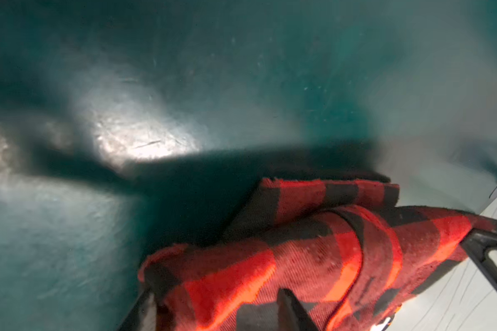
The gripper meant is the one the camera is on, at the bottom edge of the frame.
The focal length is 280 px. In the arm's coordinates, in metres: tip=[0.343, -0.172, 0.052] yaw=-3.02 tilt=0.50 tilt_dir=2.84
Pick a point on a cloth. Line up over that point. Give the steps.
Cloth: at (324, 238)
Where the gripper would land: (203, 288)
Offset right in the picture ≈ 0.065 m
Offset up in the picture ≈ -0.017 m, after correcting for the viewing angle (in raw pixels, the point is above the landing spot)
Picture right, in the arm's axes = (cos(yaw), sin(yaw)) = (cos(-3.02), sin(-3.02)) = (-0.993, -0.121)
Picture up, in the arm's axes = (-sin(yaw), cos(yaw)) = (0.121, -0.993)
Move = offset right * picture right + offset up * picture up = 0.065 * (-0.993, -0.121) + (-0.017) * (0.121, -0.993) = (-0.067, 0.009) m
Target = tip + move = (0.343, -0.172) + (-0.067, 0.009) = (0.276, -0.163) m
Distance to move = sqrt((-0.067)^2 + 0.009^2) = 0.068 m
Lined up to begin with (within 0.02 m)? 0.068 >= 0.02, so no
